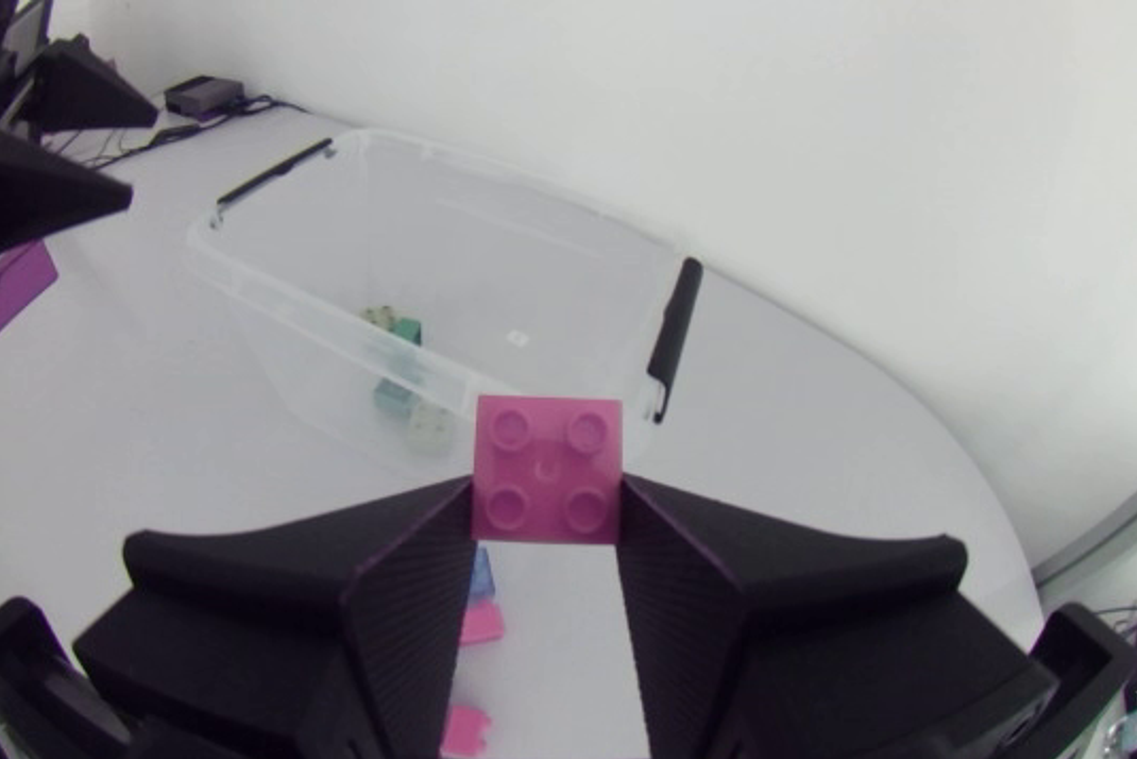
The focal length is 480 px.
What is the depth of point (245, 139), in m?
0.676
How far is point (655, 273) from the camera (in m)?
0.319
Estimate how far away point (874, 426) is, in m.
0.466
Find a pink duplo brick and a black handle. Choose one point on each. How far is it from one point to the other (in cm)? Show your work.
Pink duplo brick: pixel (553, 466), depth ≈ 9.9 cm
Black handle: pixel (672, 336), depth ≈ 22.3 cm
Difference in the image plane ≈ 6.5 cm
Depth difference = 22.3 - 9.9 = 12.4 cm
Distance = sqrt(difference in the image plane^2 + depth difference^2) = sqrt(6.5^2 + 12.4^2) = 14.0 cm
